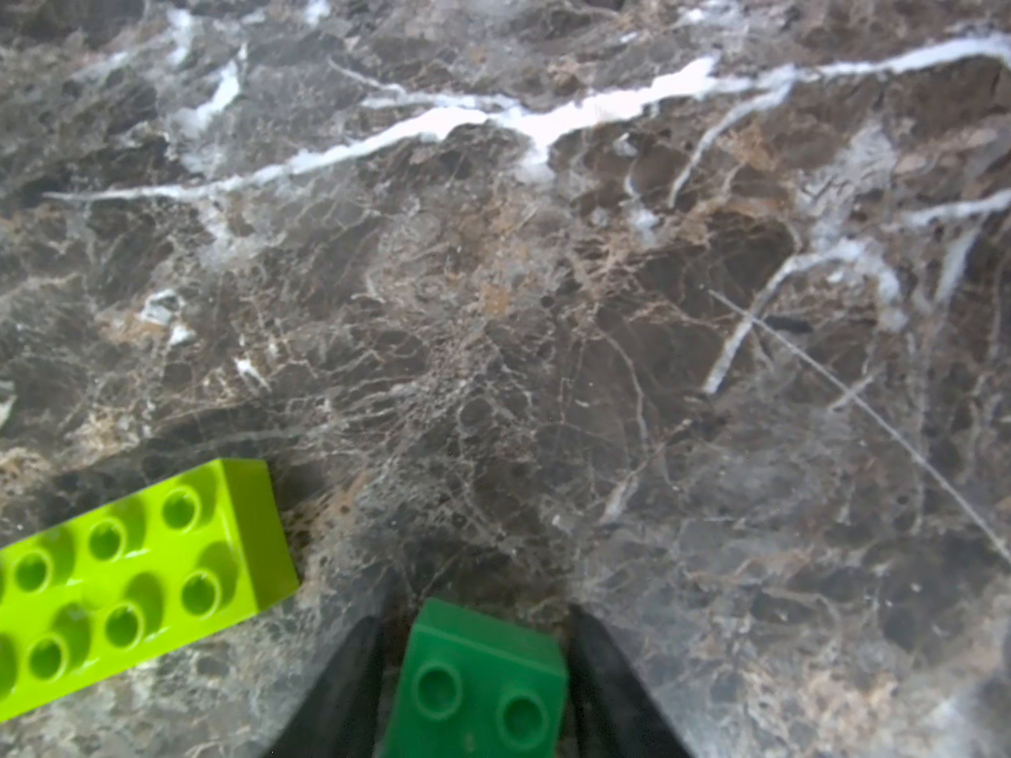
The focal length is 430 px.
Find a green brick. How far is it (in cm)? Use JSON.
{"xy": [482, 683], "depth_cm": 8.0}
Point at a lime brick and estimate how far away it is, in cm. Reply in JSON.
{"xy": [114, 590], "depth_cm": 8.9}
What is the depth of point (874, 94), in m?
0.12
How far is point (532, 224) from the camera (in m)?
0.12
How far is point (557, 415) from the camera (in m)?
0.11
